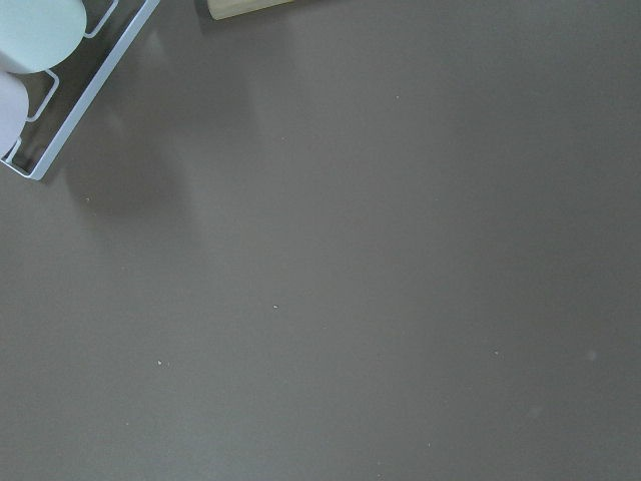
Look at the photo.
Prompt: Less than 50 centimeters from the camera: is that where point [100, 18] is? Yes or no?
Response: yes

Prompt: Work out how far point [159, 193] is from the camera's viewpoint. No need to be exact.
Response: That's 40 centimeters.

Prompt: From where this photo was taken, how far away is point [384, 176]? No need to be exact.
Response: 39 centimeters.

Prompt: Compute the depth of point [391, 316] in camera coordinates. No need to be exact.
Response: Roughly 39 centimeters from the viewpoint.

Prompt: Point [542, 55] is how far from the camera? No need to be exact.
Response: It's roughly 39 centimeters from the lens.

